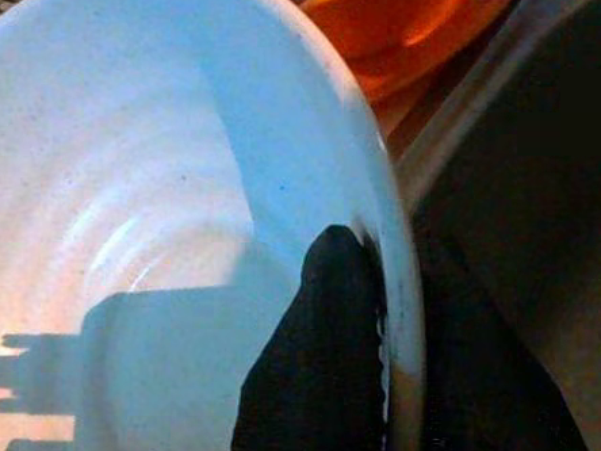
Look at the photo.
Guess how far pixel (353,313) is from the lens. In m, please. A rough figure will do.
Approx. 0.07 m
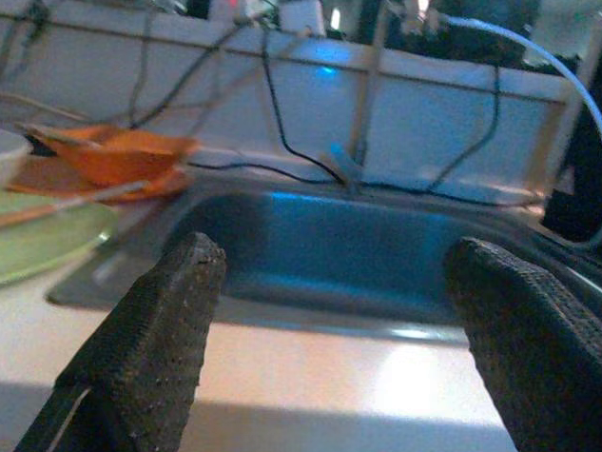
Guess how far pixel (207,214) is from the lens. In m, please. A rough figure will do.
Approx. 0.54 m
